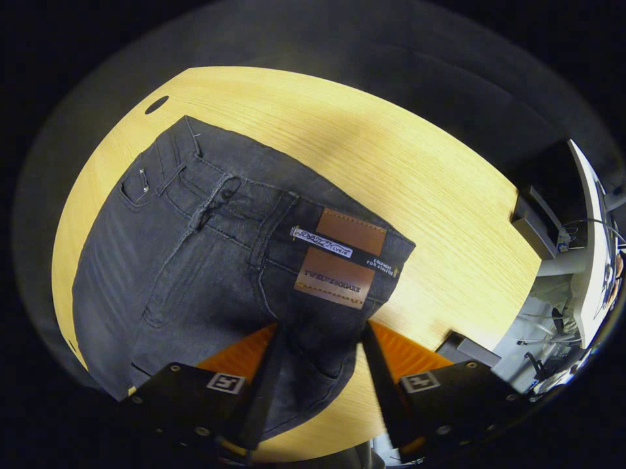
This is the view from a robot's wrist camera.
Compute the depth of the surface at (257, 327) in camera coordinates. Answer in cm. That's 13.5 centimeters.
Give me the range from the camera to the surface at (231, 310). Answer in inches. It's roughly 5.4 inches from the lens.
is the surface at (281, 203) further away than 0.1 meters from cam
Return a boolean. True
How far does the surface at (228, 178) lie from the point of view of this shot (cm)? It's 15.7 centimeters away.
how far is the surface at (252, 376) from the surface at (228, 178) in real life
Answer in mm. Best guess: 159 millimeters.
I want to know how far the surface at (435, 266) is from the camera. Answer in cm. The surface at (435, 266) sits about 14.3 centimeters away.
